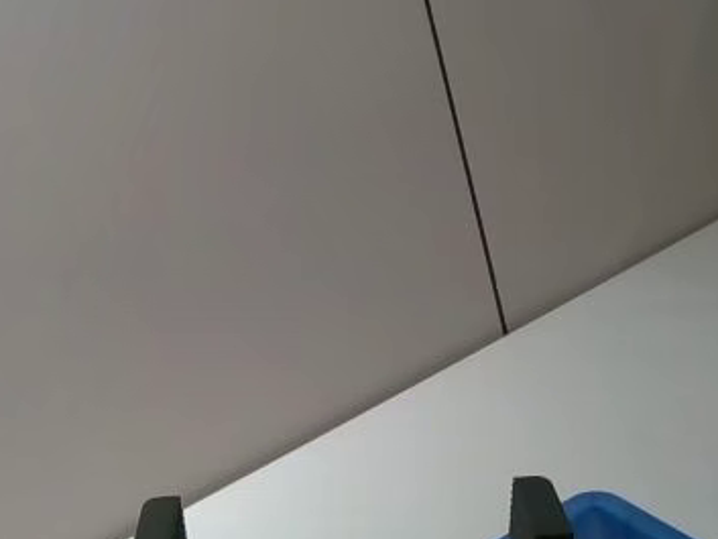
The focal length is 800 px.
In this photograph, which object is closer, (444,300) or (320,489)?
(320,489)

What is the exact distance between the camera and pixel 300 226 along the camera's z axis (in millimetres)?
559

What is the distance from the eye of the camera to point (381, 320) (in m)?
0.609

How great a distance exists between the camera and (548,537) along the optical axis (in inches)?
6.68

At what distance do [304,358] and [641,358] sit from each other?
23.9cm

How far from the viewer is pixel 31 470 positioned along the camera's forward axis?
1.613ft

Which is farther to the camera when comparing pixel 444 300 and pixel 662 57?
pixel 662 57

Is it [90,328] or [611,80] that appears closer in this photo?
[90,328]

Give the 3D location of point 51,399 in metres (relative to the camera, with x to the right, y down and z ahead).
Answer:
(-0.192, 0.081, 0.491)

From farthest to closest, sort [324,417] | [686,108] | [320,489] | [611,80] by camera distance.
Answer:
[686,108]
[611,80]
[324,417]
[320,489]

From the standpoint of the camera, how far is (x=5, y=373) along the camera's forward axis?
47.3 cm

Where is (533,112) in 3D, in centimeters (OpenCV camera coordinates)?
(13.8, -12.5, 64.5)

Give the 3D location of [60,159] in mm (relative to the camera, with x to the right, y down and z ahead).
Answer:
(-180, -66, 469)

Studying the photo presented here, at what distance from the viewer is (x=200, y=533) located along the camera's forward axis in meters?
0.512

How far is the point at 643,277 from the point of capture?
0.693 m

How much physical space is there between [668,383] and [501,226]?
17.6 cm

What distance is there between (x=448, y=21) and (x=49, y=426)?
395mm

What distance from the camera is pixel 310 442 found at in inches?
23.41

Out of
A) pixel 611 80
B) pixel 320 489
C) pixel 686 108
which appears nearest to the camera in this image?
pixel 320 489

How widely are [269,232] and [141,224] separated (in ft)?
0.296

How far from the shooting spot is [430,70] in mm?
590

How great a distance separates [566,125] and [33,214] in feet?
1.384

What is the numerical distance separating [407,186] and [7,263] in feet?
0.937
